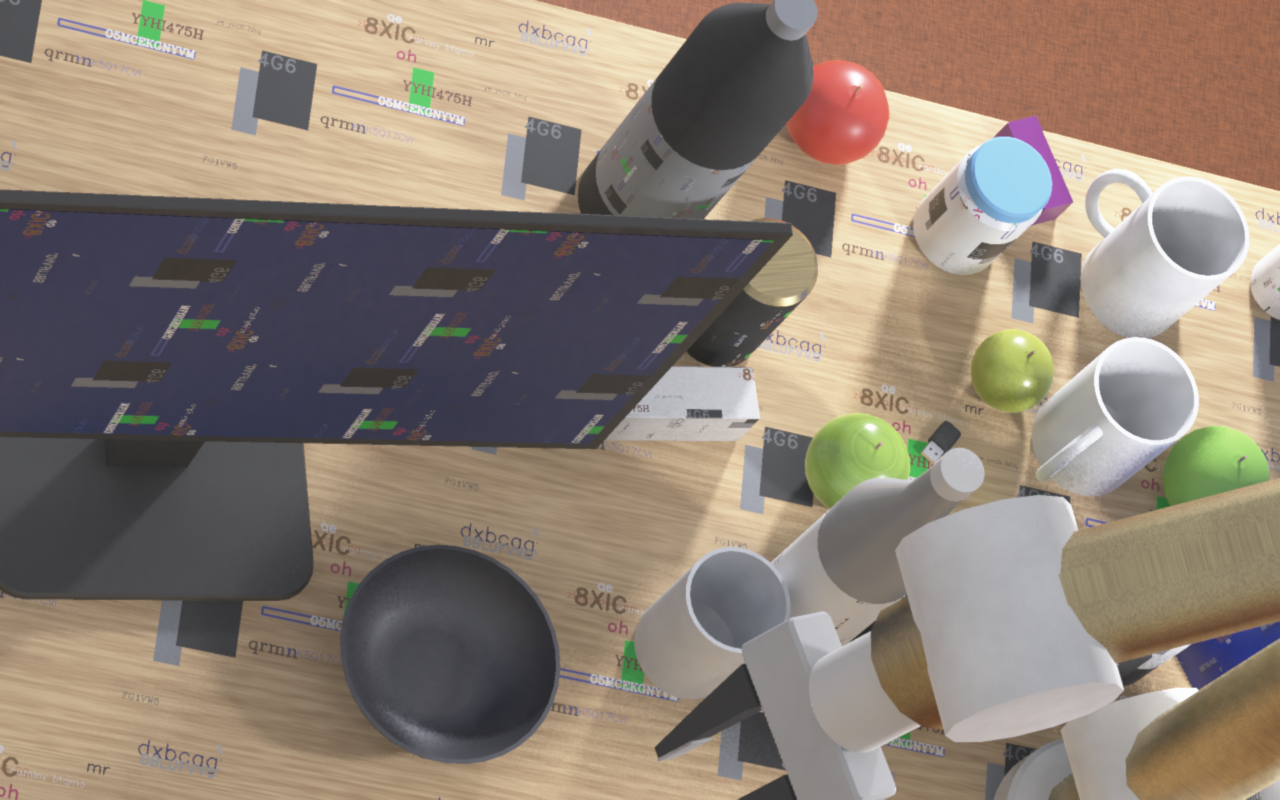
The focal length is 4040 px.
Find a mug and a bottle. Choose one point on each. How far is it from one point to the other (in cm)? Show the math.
Mug: at (1114, 417), depth ≈ 296.1 cm
Bottle: at (866, 540), depth ≈ 262.0 cm
Difference across the image ≈ 21.6 cm
Depth difference = 296.1 - 262.0 = 34.1 cm
Total distance = √(difference across the image² + depth difference²) = √(21.6² + 34.1²) = 40.4 cm
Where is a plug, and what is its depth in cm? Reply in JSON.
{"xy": [941, 441], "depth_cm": 289.6}
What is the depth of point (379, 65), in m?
2.865
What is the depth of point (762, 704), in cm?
228.9
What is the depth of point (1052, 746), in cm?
280.6
